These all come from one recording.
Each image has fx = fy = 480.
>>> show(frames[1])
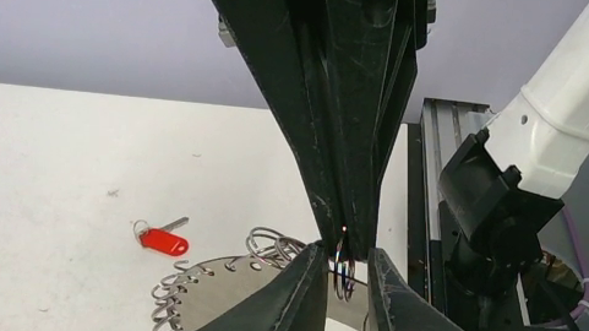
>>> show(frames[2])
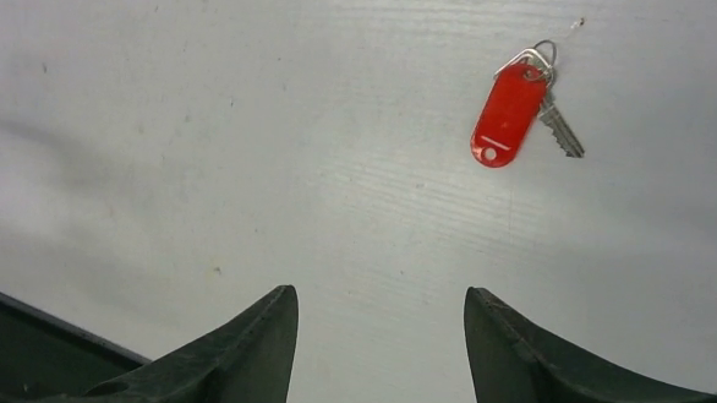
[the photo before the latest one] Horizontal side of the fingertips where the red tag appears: left
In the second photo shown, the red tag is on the right.
